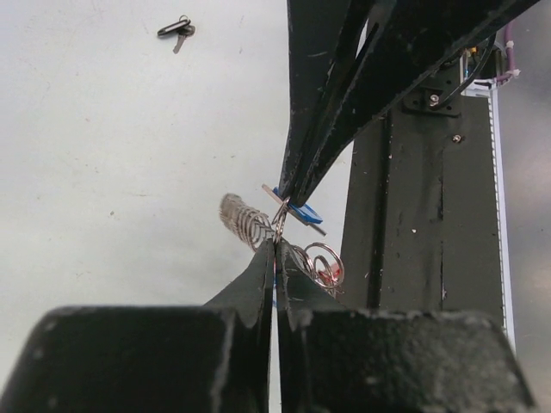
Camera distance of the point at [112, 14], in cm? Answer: 48 centimeters.
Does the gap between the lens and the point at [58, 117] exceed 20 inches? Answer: No.
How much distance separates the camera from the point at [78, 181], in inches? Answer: 15 inches.
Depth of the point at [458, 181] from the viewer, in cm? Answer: 37 centimeters.
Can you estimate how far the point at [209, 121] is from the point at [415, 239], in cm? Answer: 27 centimeters.
